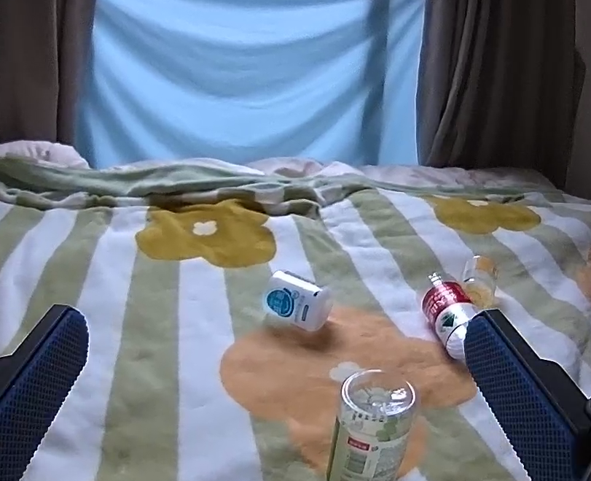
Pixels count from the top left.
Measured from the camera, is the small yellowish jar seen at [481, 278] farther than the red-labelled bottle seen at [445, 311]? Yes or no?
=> yes
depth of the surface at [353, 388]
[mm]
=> 331 mm
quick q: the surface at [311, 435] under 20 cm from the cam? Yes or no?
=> no
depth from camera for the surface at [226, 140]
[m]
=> 1.329 m
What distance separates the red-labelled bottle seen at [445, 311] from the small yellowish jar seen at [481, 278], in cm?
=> 12.2 cm
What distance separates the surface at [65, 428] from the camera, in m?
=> 0.359 m
